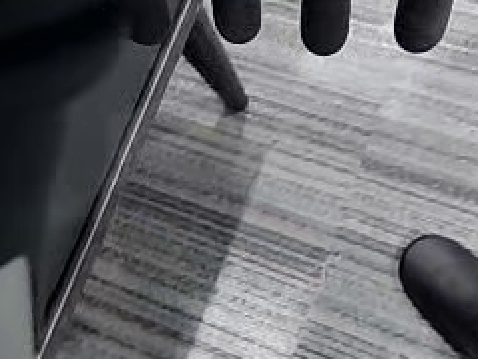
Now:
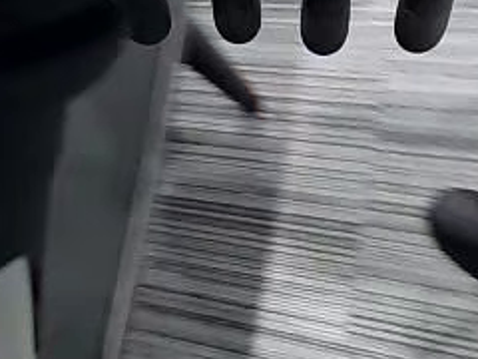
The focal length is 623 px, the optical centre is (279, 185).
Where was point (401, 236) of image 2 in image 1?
[365, 271]
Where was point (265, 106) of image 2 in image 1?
[250, 107]
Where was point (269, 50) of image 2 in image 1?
[265, 48]
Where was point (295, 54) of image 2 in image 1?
[290, 56]
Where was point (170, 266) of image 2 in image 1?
[116, 258]
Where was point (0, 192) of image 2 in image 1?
on the gripper
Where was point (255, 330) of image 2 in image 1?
[194, 343]
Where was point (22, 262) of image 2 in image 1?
on the gripper
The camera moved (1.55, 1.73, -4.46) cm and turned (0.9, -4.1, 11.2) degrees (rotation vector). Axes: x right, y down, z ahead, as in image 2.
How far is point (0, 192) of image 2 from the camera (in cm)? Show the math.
Same point in image 1: it moves with the camera, so can't triangulate
Depth by eye ≈ 6.9 cm
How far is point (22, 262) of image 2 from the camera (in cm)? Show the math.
Same point in image 1: it moves with the camera, so can't triangulate
Depth by eye ≈ 7.6 cm
